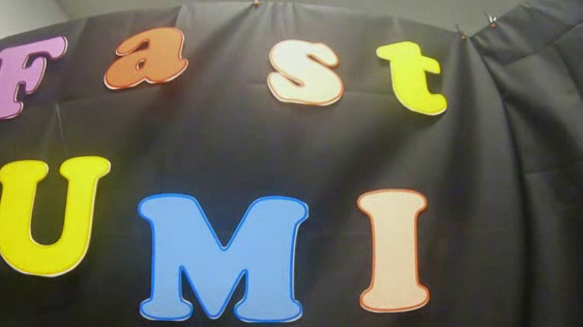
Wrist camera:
Prompt: Find the depth of the point at (x=138, y=302). Report lengths in millimeters. Answer in JSON.
Response: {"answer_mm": 542}

Prompt: Is the point at (x=41, y=207) or is the point at (x=17, y=67) the farther one from the camera? Answer in JSON.
Response: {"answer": "point at (x=17, y=67)"}

Prompt: Which one is more in the foreground, the point at (x=456, y=138) or the point at (x=137, y=248)? Answer in JSON.
Response: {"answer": "point at (x=137, y=248)"}

Prompt: Quick check: how far is the point at (x=41, y=207) from the point at (x=138, y=302) in millimeters? Answer in JSON.
Response: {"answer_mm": 325}

Prompt: The point at (x=261, y=188) is how far from the camera in millimeters? Answer in JSON.
Response: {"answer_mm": 668}

